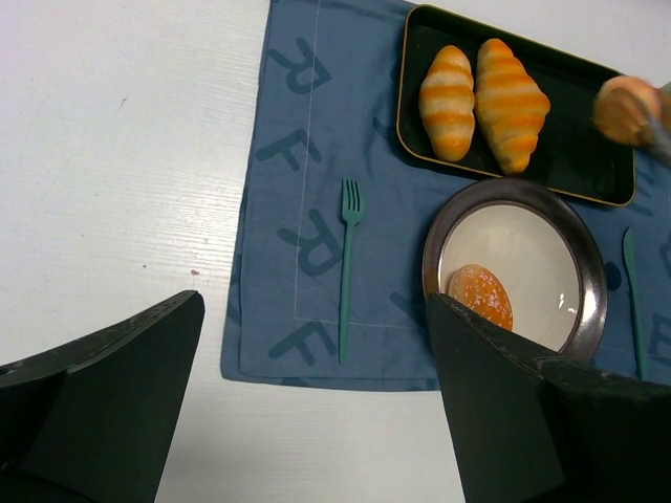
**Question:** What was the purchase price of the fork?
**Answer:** The price of the fork cannot be determined from the photo.

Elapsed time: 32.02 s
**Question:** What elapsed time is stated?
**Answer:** 32.02 s

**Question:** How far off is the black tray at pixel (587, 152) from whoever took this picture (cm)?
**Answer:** 50.3

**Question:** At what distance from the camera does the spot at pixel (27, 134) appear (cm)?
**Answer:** 34.3

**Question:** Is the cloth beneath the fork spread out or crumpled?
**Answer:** Spread out flat

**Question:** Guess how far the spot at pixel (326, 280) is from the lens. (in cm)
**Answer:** 38.9

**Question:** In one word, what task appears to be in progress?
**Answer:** Serving

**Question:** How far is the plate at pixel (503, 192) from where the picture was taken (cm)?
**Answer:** 43.0

